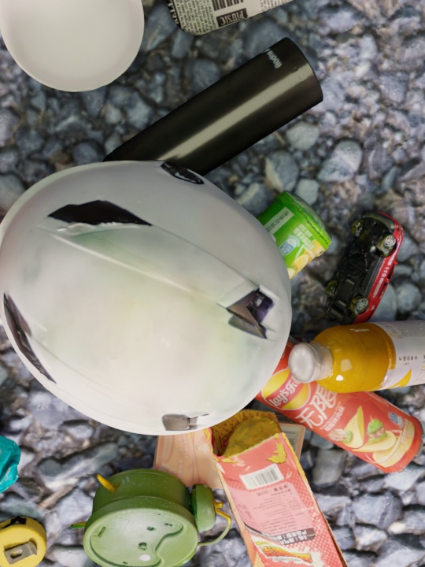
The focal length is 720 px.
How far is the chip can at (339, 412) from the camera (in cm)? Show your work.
Edge pixels: (275, 368), (418, 451)
Real span across the view: about 17.1 cm
Apparent span = sqrt((418 - 275)^2 + (451 - 368)^2) = 165 px
Depth = focal length * real span / apparent span = 720 * 17.1 / 165 = 74.6 cm
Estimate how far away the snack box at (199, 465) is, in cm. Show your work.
Edge pixels: (152, 465), (302, 449)
Real span across the view: about 16.2 cm
Apparent span = sqrt((302 - 152)^2 + (465 - 449)^2) = 151 px
Depth = focal length * real span / apparent span = 720 * 16.2 / 151 = 77.2 cm
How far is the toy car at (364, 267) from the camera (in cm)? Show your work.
Edge pixels: (387, 215), (341, 324)
Real span across the view: about 12.0 cm
Apparent span = sqrt((387 - 341)^2 + (324 - 215)^2) = 118 px
Depth = focal length * real span / apparent span = 720 * 12.0 / 118 = 73.2 cm
